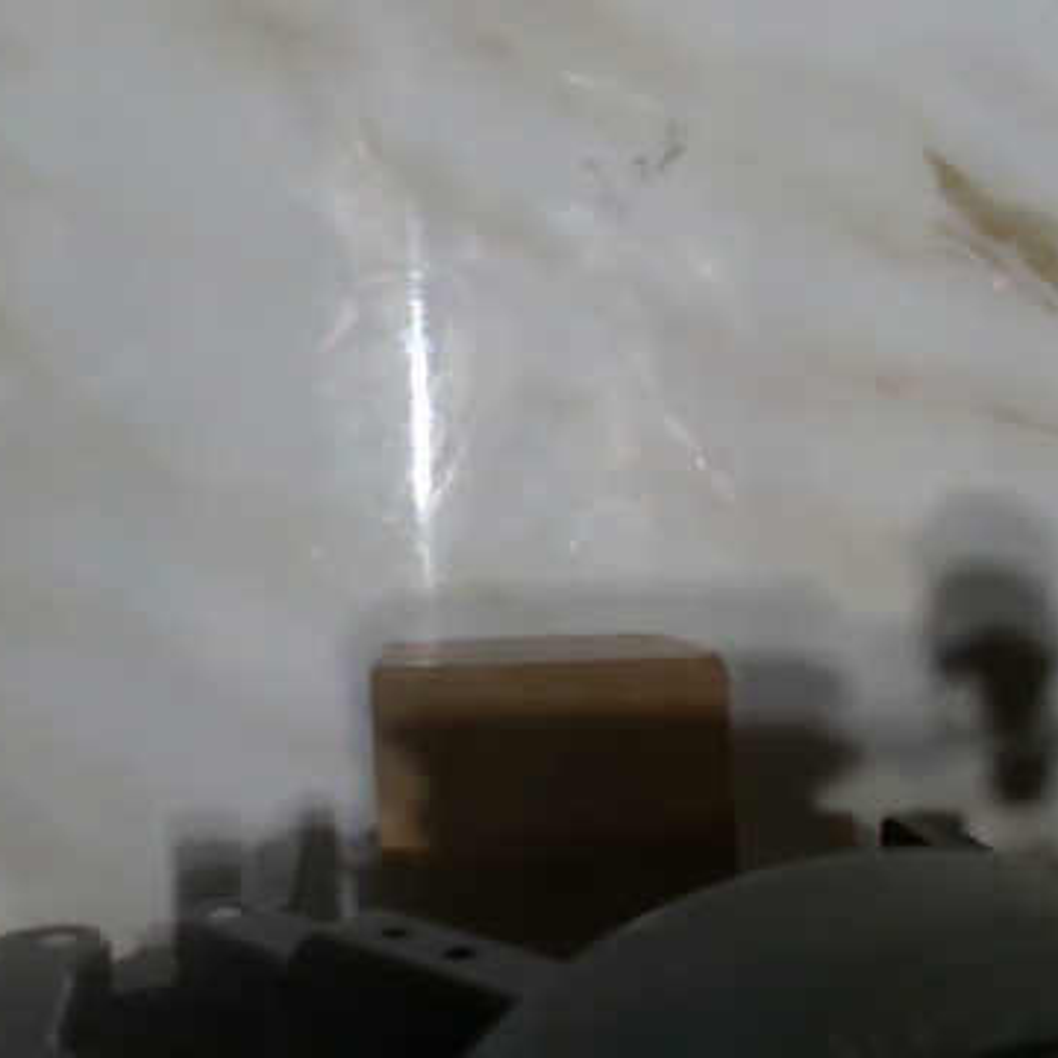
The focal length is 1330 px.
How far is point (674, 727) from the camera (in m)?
0.211
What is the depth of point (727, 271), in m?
0.272
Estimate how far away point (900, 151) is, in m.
0.270
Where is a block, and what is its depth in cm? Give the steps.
Position in the image: (553, 739)
Edge pixels: (376, 803), (731, 791)
Size in pixels = √((731 - 376)² + (803 - 791)²) = 355 px
Real size ≈ 5.6 cm
Distance from the camera = focal length · real size / size in pixels = 1330 · 5.6 / 355 = 21.0 cm
